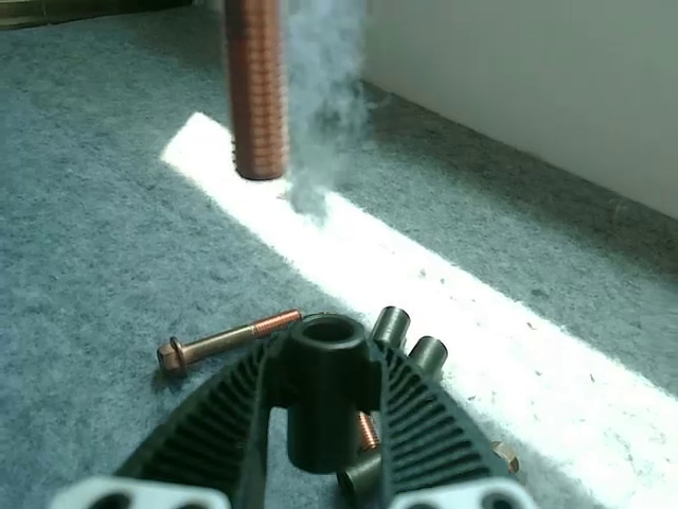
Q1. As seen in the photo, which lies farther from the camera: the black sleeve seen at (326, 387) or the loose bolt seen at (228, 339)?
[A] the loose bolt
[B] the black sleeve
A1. A

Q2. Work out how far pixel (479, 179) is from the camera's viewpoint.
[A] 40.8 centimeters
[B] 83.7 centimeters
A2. A

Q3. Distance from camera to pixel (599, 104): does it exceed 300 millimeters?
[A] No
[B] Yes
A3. B

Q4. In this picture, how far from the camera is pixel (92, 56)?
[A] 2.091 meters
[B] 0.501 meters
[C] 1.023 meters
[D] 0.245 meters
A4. B

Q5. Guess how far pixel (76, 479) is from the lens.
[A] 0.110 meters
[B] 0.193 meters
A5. B

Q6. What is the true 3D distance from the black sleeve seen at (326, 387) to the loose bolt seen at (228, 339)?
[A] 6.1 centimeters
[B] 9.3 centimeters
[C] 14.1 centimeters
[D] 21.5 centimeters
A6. C

